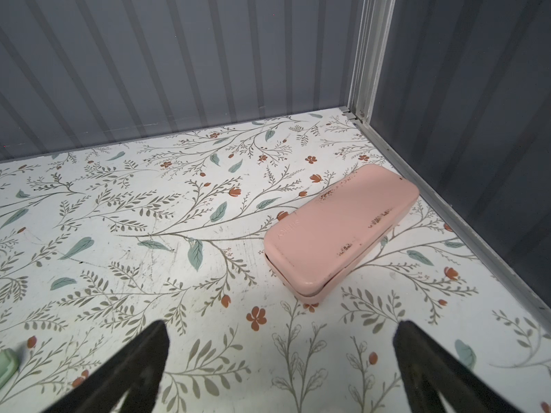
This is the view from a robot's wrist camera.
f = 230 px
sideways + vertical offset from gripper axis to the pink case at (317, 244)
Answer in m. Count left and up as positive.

[-0.026, -0.031]

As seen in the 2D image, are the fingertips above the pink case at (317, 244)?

no

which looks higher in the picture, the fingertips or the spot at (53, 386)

the fingertips

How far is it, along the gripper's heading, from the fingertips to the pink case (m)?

0.100

